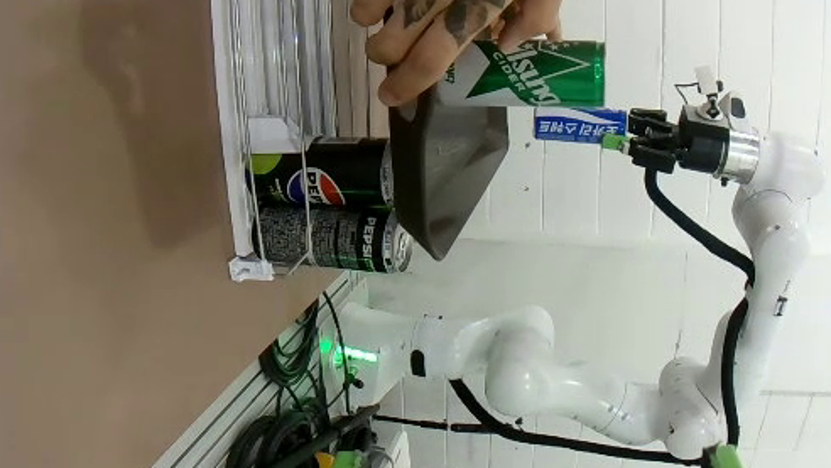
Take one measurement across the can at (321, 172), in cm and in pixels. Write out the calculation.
Actual size ≈ 5.4 cm
Opposite edges: (321, 139), (321, 205)
Apparent size = 205 - 139 = 66 px
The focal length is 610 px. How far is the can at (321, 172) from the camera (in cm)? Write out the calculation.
Depth = focal length · actual size / apparent size = 610 · 5.4 / 66 = 49.9 cm
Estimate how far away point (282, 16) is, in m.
0.536
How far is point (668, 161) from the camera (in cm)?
79.7
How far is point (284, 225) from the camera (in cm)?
50.6
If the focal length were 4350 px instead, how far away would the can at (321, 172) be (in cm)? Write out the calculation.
Depth = focal length · actual size / apparent size = 4350 · 5.4 / 66 = 355.9 cm
